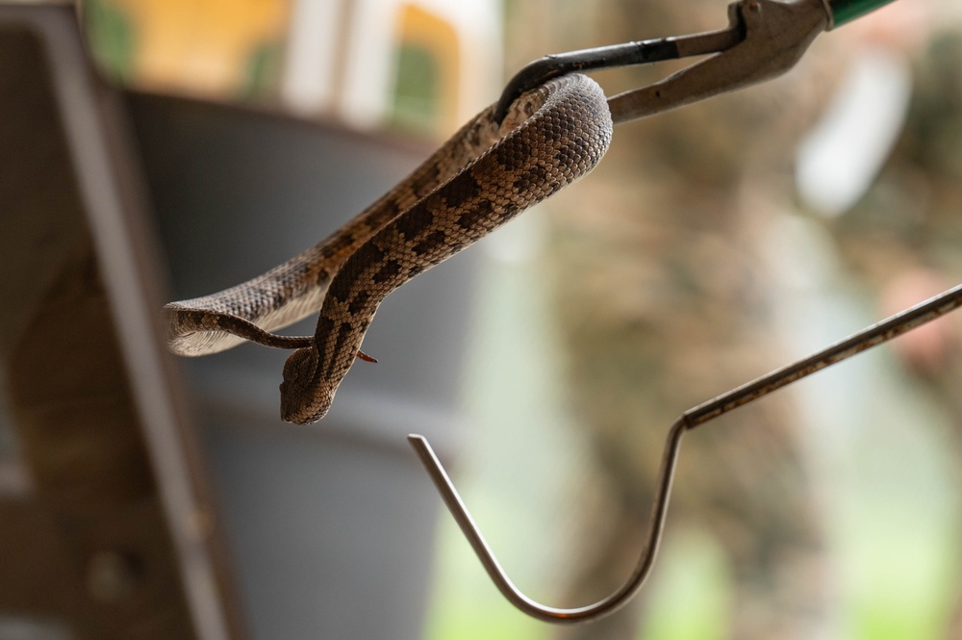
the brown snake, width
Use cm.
3.1 cm or so.
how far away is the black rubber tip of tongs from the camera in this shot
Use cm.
Around 69.2 cm.
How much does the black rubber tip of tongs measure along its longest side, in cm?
close to 10.6 cm
